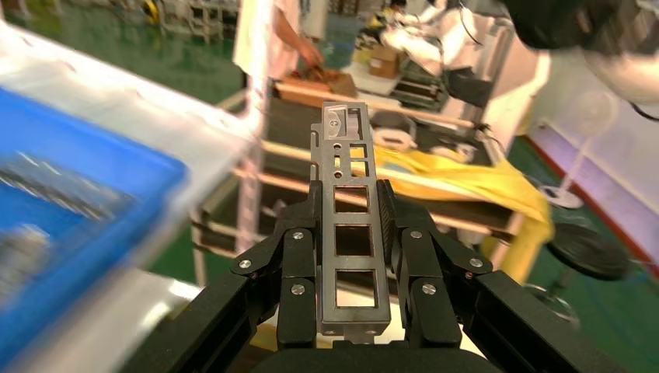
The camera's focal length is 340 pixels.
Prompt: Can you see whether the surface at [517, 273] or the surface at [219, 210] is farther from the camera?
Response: surface at [219, 210]

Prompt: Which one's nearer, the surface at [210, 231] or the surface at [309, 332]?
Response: surface at [309, 332]

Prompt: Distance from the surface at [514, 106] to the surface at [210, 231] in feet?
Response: 6.4

